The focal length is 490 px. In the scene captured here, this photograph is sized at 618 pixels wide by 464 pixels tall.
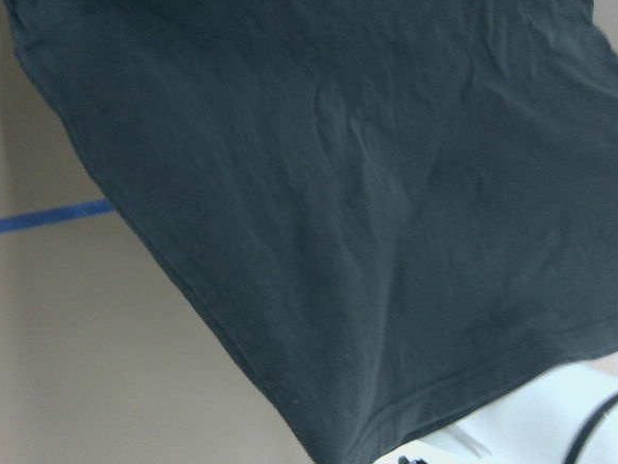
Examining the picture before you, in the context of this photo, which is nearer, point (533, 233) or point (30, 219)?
point (30, 219)

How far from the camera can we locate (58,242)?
0.345 m

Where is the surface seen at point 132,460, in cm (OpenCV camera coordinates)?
(-14.7, 19.0, 40.4)

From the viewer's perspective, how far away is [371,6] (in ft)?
1.326

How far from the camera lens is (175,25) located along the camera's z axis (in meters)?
0.337

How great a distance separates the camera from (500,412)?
0.366m

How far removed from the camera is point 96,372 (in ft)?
1.231

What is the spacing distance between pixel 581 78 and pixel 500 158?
156 millimetres

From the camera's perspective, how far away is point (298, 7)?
1.215 feet

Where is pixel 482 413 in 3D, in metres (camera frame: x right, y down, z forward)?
(0.131, 0.138, 0.375)

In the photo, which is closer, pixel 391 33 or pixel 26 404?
pixel 26 404

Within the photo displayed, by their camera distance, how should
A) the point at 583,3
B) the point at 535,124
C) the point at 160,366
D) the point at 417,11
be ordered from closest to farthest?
1. the point at 160,366
2. the point at 417,11
3. the point at 535,124
4. the point at 583,3

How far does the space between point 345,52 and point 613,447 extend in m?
0.331

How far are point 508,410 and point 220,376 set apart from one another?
0.232 m

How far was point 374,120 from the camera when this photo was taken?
39.7cm

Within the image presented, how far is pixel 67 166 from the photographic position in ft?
1.113

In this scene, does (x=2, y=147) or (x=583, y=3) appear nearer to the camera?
(x=2, y=147)

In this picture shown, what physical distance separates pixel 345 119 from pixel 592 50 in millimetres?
337

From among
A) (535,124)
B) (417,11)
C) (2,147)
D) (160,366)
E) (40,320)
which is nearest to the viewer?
(2,147)

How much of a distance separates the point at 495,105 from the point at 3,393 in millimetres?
477

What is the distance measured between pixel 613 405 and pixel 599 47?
1.322 feet

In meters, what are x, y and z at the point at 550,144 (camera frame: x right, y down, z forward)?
(0.237, -0.086, 0.489)

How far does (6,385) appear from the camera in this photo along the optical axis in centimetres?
34.7
